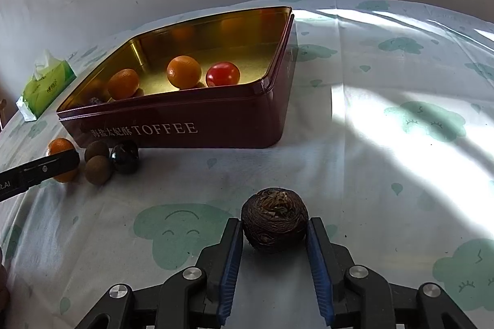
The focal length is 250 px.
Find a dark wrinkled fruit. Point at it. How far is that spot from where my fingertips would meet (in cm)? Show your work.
Where the fingertips would meet: pixel (274, 230), depth ≈ 12.9 cm
Dark wrinkled fruit: pixel (273, 215), depth ≈ 11.3 cm
Forward = object depth - fingertip depth = 11.3 - 12.9 = -1.6 cm
Right of the fingertips ≈ -0.1 cm
Down from the fingertips ≈ -1.2 cm
Straight-line distance = √(forward² + right² + down²) = √((-1.6)² + (-0.1)² + (-1.2)²) = 2.0 cm
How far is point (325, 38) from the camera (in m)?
0.280
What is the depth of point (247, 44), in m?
0.287
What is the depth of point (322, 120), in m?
0.181
